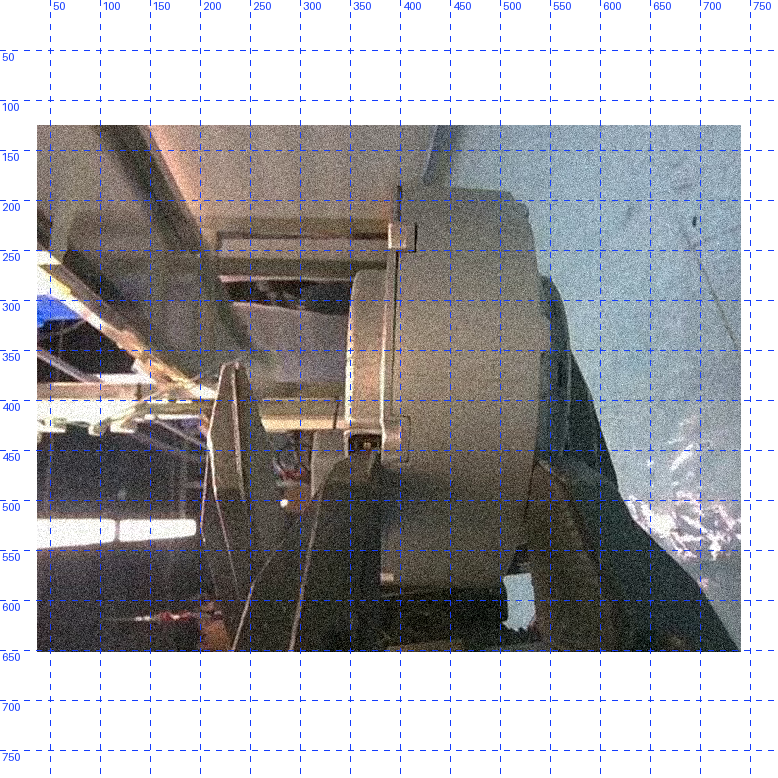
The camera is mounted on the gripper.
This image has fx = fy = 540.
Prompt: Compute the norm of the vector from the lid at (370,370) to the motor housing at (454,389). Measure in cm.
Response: Estimated: 1.7 centimetres.

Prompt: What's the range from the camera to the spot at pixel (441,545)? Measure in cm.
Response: The depth is 9.7 centimetres.

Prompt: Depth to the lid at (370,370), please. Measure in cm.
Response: That's 9.8 centimetres.

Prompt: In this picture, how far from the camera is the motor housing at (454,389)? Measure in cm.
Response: About 8.9 centimetres.

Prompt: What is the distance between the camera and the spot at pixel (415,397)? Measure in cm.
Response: Roughly 8.9 centimetres from the viewpoint.

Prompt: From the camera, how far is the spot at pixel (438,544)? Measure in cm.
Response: 9.7 centimetres or so.

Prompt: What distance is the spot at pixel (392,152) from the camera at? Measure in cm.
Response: Depth: 94.9 centimetres.

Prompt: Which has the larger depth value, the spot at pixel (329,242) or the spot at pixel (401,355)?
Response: I'd go with the spot at pixel (329,242).

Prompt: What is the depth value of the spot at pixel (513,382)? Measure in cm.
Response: 8.9 centimetres or so.

